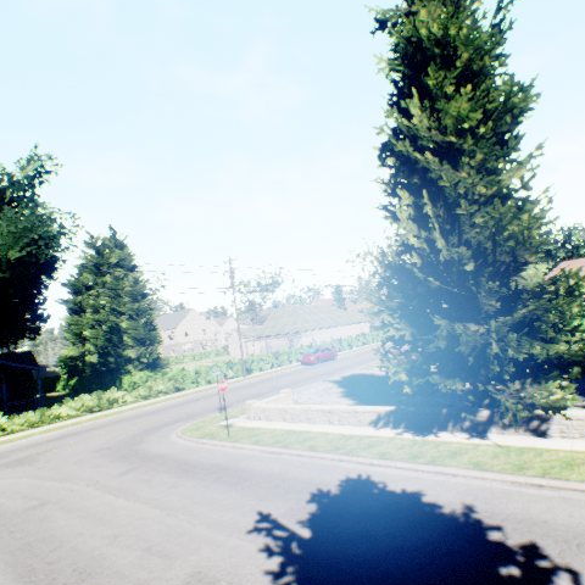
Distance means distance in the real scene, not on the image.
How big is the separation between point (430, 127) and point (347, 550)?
11788mm

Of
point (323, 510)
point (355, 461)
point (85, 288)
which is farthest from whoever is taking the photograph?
point (85, 288)

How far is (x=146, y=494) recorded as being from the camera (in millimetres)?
11286

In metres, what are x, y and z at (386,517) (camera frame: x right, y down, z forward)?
(1.97, 4.67, 7.85)

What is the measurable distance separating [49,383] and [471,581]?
62599 millimetres

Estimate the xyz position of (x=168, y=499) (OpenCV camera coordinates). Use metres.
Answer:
(-3.37, 5.67, 10.67)

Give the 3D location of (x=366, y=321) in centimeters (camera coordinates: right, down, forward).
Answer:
(1453, 574, 7548)

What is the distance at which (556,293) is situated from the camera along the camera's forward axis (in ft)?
34.8

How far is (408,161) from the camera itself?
496 inches

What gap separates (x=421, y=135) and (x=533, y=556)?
36.0 ft

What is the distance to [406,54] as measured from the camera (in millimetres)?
13234

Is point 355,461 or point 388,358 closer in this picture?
point 355,461

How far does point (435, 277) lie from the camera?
41.1 ft

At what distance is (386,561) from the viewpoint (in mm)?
6425

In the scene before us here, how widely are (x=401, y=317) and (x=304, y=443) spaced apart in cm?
556

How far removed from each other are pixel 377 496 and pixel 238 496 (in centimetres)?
365

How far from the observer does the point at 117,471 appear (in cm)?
1397

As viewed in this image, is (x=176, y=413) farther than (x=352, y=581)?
Yes

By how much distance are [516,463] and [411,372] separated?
12.6 feet

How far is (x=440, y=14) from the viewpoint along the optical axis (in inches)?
507

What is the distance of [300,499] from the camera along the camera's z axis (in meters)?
9.36

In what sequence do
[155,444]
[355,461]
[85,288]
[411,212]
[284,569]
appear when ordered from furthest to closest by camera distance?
[85,288] → [155,444] → [411,212] → [355,461] → [284,569]

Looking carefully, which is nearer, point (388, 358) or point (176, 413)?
point (388, 358)
